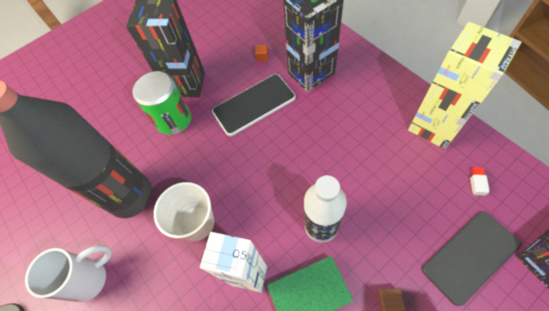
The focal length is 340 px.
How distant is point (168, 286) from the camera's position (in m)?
0.55

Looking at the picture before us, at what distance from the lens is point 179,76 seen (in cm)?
66.2

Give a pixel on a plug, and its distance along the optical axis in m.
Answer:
[479, 182], 0.572 m

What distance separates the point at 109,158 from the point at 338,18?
1.408 ft

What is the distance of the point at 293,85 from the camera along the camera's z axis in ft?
2.34

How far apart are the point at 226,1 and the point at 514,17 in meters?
1.50

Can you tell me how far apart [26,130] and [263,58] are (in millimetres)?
475

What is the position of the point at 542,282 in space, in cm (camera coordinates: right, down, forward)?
(40.0, 18.9, 51.1)

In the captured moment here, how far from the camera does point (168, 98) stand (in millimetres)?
594

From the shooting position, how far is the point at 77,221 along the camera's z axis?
0.62 metres

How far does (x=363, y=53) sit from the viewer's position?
73.7 centimetres

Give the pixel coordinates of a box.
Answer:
(463, 83)

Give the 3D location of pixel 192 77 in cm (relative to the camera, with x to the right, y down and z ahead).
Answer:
(-16.0, -15.3, 67.1)

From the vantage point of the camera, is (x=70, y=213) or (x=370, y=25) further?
(x=370, y=25)

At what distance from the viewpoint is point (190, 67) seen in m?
0.66

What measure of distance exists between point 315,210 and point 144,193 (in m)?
0.32

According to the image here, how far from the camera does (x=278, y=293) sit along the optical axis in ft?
1.68

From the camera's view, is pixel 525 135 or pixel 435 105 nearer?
pixel 435 105

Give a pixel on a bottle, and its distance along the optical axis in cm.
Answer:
[324, 209], 44.1 cm
